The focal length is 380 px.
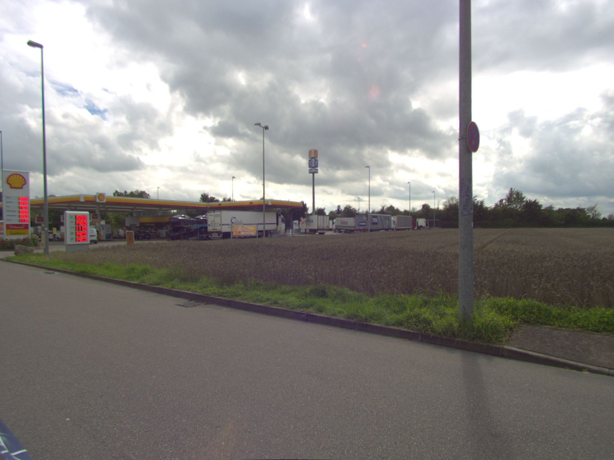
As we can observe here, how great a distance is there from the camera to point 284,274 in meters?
9.36

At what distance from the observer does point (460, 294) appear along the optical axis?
6.88 m

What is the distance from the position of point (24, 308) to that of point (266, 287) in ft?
16.1

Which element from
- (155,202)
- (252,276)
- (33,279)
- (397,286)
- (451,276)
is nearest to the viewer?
(397,286)

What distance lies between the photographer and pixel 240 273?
9449 millimetres

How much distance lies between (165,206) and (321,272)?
51.7 metres

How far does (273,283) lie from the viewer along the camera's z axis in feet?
28.9

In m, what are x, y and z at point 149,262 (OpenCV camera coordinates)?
(-5.63, 1.11, 13.40)

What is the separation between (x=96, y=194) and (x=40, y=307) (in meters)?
44.4

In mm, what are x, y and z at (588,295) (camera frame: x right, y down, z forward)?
(4224, 964, 5934)

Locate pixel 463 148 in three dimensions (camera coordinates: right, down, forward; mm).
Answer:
(2149, -1091, 5361)

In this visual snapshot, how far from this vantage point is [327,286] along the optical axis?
7.68 m

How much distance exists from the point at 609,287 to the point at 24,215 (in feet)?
141

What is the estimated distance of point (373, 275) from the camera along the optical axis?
8.30 metres

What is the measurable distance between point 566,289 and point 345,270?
4.19 metres

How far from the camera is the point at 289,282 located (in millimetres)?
9124

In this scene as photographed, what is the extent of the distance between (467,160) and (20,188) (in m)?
41.6

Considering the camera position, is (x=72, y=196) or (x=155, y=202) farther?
(x=155, y=202)

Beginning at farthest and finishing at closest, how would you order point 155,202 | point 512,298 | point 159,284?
point 155,202, point 159,284, point 512,298

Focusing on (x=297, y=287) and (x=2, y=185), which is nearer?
(x=297, y=287)

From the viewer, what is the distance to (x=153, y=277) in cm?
1091

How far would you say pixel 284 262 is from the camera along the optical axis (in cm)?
1042

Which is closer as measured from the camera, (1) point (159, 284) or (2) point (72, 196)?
(1) point (159, 284)
